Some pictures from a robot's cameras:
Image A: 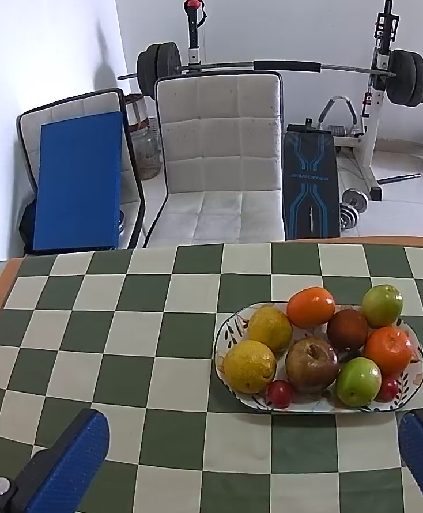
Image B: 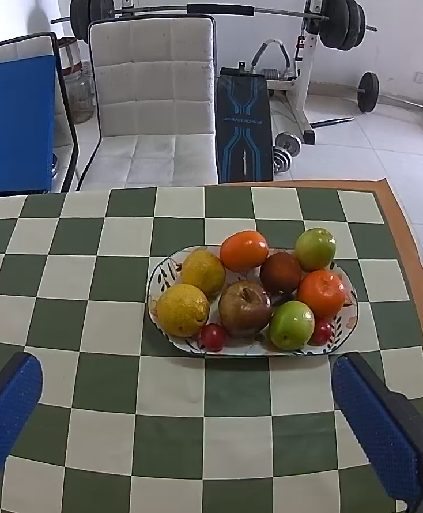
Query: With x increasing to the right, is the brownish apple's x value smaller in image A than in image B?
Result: no
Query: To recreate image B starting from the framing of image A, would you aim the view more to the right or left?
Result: right
